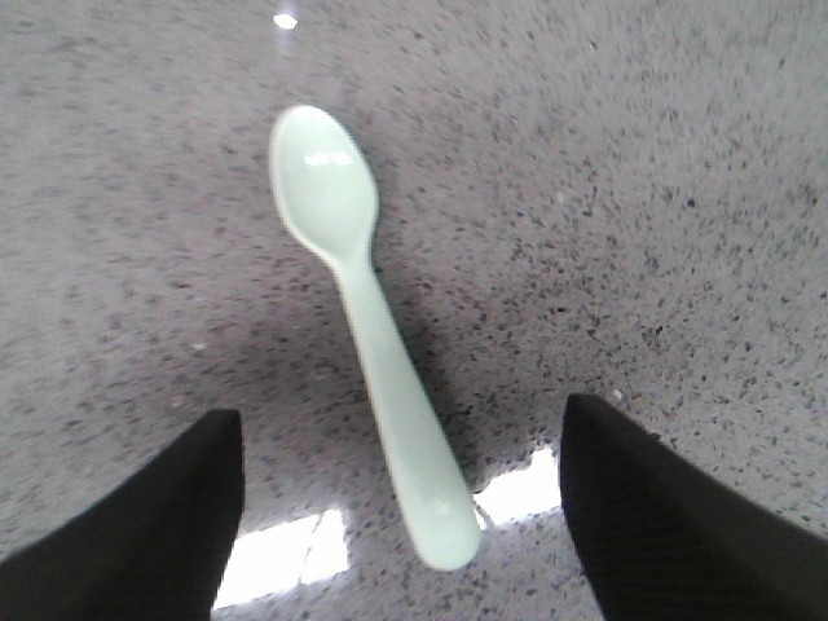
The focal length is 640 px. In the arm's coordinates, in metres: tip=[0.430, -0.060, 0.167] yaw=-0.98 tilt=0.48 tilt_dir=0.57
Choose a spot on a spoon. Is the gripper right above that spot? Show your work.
Spoon: pixel (369, 331)
Spot straight below the gripper: (389, 401)
Error right in the image ~ -0.007 m
Error up in the image ~ 0.023 m
Image right, in the arm's axes = (cos(yaw), sin(yaw)) = (cos(-0.98), sin(-0.98)) = (0.557, -0.830)
Image up, in the arm's axes = (-sin(yaw), cos(yaw)) = (0.830, 0.557)
Move = error right * image right + error up * image up = -0.007 * (0.557, -0.830) + 0.023 * (0.830, 0.557) = (0.015, 0.019) m
Goal = tip + move = (0.430, -0.060) + (0.015, 0.019) = (0.445, -0.041) m
Length of the move = sqrt(0.015**2 + 0.019**2) = 0.024 m
Lined up (within 0.02 m)? 0.024 >= 0.02, so no
